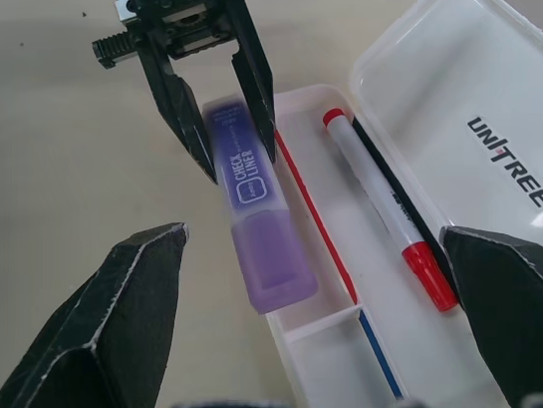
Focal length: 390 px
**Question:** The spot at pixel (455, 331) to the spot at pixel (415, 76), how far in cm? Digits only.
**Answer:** 13.5

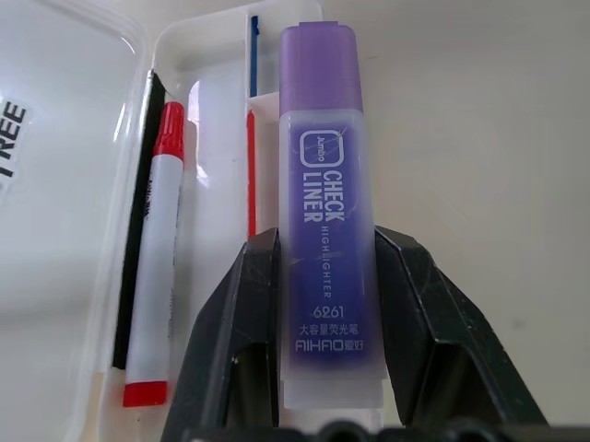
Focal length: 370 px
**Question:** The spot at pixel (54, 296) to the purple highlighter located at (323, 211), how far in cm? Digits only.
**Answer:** 10.2

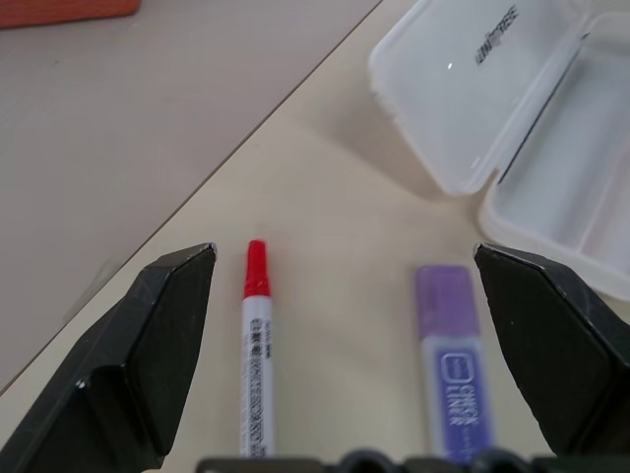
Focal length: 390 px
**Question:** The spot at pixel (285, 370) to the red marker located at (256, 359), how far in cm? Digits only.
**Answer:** 1.6

